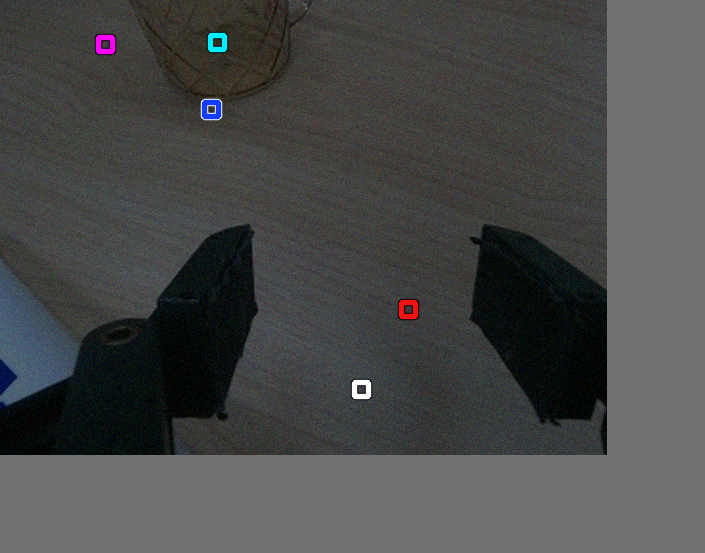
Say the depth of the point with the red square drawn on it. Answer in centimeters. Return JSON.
{"answer_cm": 14.4}
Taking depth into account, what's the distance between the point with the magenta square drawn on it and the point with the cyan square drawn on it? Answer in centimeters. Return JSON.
{"answer_cm": 9.9}
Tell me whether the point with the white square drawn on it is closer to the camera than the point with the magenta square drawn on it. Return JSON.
{"answer": true}
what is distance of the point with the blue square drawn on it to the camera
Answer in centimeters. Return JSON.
{"answer_cm": 21.0}
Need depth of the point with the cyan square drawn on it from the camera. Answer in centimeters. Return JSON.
{"answer_cm": 19.2}
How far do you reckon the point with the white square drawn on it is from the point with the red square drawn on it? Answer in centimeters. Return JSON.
{"answer_cm": 3.2}
